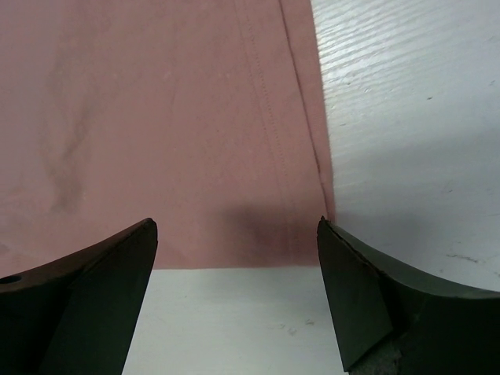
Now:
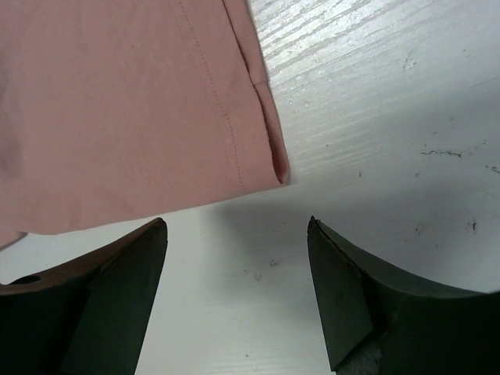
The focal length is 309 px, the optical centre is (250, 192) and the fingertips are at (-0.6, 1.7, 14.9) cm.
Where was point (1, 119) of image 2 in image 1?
[70, 163]
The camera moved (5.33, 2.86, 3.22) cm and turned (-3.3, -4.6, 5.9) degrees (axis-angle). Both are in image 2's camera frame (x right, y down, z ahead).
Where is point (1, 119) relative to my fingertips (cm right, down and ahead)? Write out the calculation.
Match in image 1: (70, 163)
Lens distortion: small
With the camera's turn undone = (70, 163) rotated by (3.3, 4.6, -5.9) degrees = (98, 163)
Shift in x = 98 - 1 = 97 px
Pixels from centre = 98 - 250 = -152 px
Depth = (focal length × move right - pixels from centre × move ahead) / shift = (309 × 5.33 - (-152) × 3.22) / 97 = (1646.97 - (-489.44)) / 97 = 2136.41 / 97 = 22.0 cm
Right of the camera ≈ -17.9 cm
Down from the camera ≈ -5.3 cm
Offset = (right, down, depth) - fingertips = (-17.9, -5.3, 22.0) - (-0.6, 1.7, 14.9) = (-17.3, -7.0, 7.1) cm
Between the fingers? no
